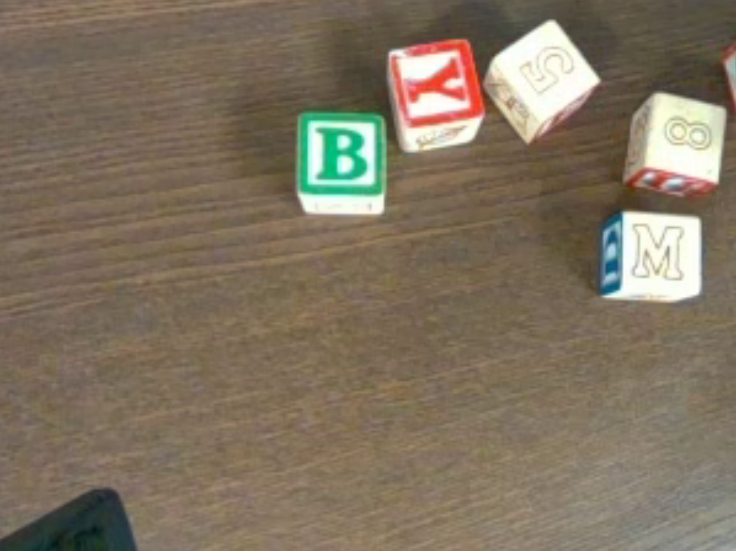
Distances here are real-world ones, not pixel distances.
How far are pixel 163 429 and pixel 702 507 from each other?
20.5 centimetres

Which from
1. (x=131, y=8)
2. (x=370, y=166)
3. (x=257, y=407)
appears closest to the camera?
(x=370, y=166)

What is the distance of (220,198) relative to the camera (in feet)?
1.044

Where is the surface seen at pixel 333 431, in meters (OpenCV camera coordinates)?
(-0.011, 0.057, 0.305)

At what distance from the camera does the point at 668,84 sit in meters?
0.322

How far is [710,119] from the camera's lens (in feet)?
0.944

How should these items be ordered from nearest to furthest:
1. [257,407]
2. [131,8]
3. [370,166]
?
[370,166]
[257,407]
[131,8]

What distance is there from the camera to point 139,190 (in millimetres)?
319

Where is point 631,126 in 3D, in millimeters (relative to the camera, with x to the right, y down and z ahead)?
(107, -61, 311)

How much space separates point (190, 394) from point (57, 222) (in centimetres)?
8.0

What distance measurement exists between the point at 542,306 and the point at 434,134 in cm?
7.9

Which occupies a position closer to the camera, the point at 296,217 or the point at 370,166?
the point at 370,166

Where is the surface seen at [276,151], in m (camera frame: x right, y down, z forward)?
(-0.033, -0.048, 0.321)

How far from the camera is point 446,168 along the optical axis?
31.8 cm

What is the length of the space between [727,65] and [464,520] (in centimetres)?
21.4

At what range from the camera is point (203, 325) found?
12.27 inches

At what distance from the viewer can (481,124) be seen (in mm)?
320

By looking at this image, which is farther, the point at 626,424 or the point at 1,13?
the point at 1,13

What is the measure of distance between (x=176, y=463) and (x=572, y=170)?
0.608 feet

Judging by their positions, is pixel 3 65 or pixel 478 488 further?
pixel 3 65

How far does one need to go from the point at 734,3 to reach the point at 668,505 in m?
0.218

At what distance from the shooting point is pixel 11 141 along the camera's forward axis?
322 mm

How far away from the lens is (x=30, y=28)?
328mm
